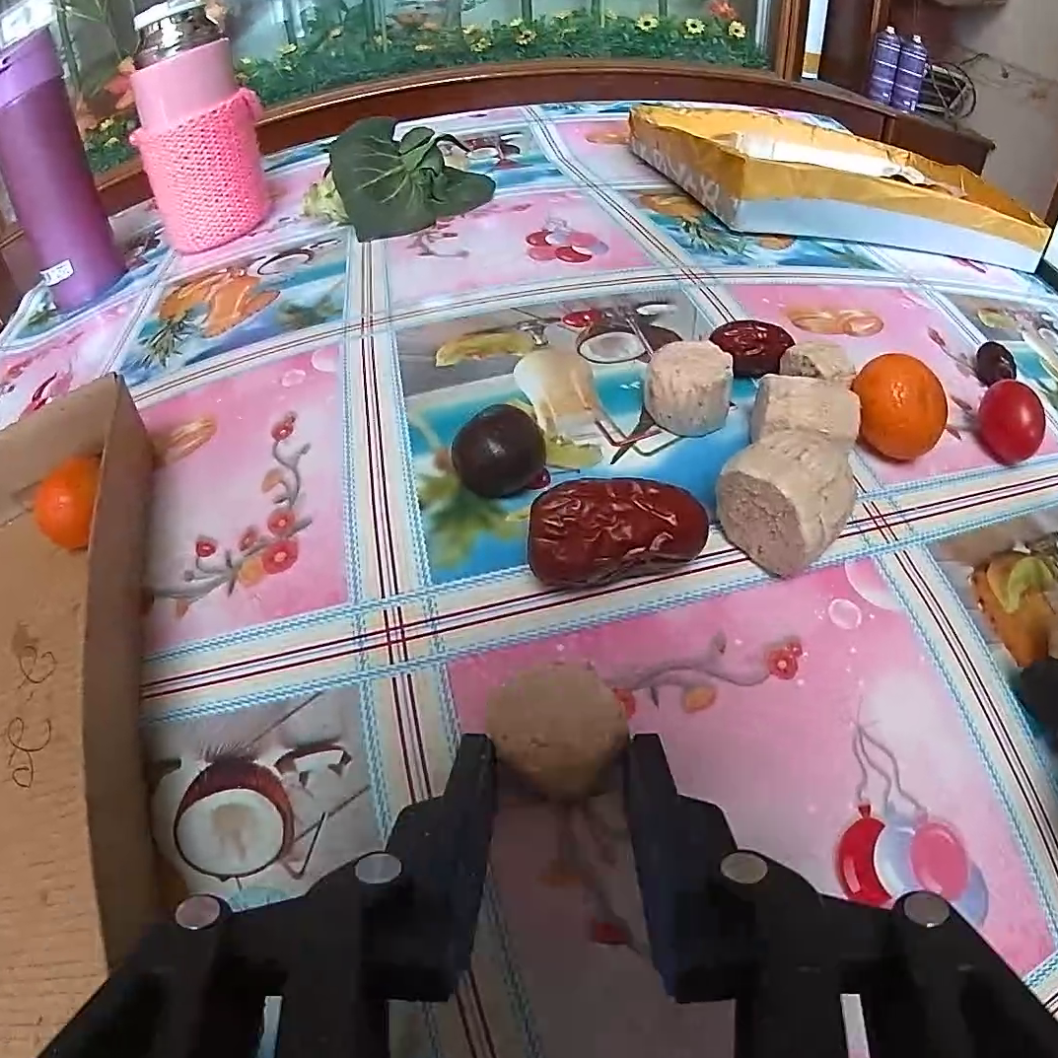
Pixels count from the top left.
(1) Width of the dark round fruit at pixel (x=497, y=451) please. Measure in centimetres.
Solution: 2.7 centimetres.
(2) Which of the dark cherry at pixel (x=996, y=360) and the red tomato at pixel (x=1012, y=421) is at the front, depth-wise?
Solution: The red tomato.
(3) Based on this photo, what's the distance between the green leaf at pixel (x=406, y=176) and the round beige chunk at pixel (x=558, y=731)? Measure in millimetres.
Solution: 322 millimetres.
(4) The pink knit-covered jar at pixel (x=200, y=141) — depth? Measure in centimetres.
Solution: 24.2 centimetres.
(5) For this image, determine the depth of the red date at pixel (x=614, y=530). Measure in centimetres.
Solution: 13.6 centimetres.
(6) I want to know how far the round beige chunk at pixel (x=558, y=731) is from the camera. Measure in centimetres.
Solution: 11.3 centimetres.
